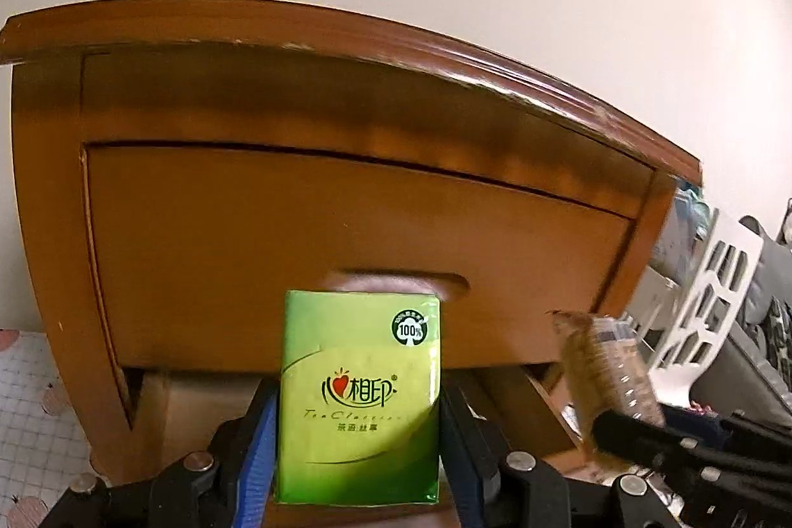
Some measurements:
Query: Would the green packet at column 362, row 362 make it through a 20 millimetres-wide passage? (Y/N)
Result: N
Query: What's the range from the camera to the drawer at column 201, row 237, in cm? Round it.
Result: 20 centimetres
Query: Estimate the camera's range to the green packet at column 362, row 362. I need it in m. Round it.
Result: 0.11 metres
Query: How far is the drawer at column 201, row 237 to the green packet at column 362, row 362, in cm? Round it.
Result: 13 centimetres
